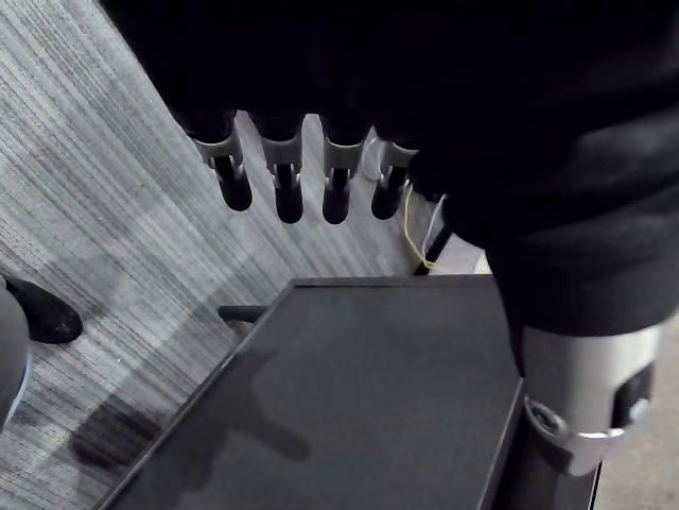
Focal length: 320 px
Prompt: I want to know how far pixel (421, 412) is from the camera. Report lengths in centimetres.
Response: The depth is 21.7 centimetres.

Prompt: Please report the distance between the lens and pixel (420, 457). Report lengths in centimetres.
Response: Looks like 19.6 centimetres.

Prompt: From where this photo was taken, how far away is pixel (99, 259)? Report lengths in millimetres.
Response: Around 522 millimetres.

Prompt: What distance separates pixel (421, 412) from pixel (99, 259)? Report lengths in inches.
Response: The distance is about 22.0 inches.

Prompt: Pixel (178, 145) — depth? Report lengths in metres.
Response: Depth: 0.595 metres.

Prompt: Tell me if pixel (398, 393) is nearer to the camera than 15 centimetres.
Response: no

